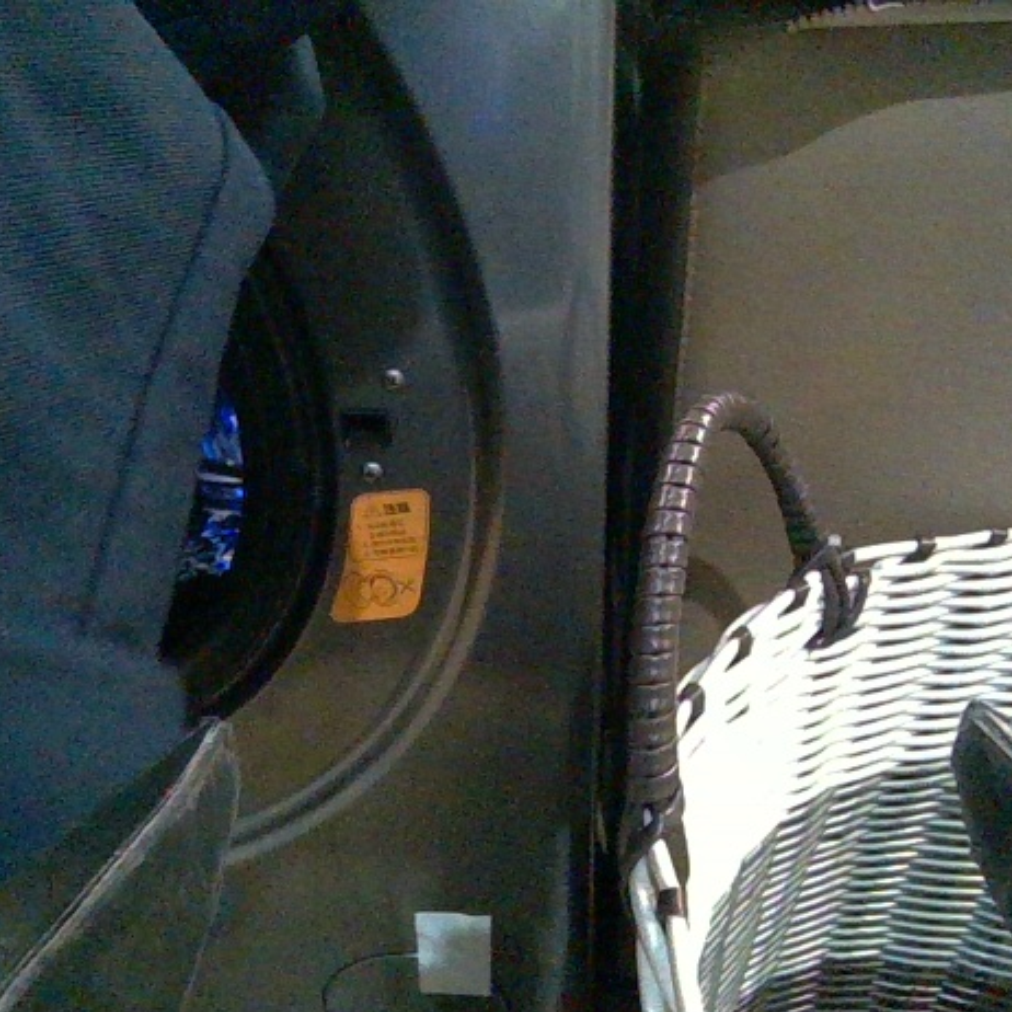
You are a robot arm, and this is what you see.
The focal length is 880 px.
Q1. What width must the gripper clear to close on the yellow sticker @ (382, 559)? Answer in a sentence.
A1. I'd say 34 mm.

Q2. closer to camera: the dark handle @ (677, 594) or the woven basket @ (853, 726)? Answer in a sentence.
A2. The dark handle is the nearer one.

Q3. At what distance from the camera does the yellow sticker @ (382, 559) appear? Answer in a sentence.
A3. The yellow sticker @ (382, 559) sits about 355 mm away.

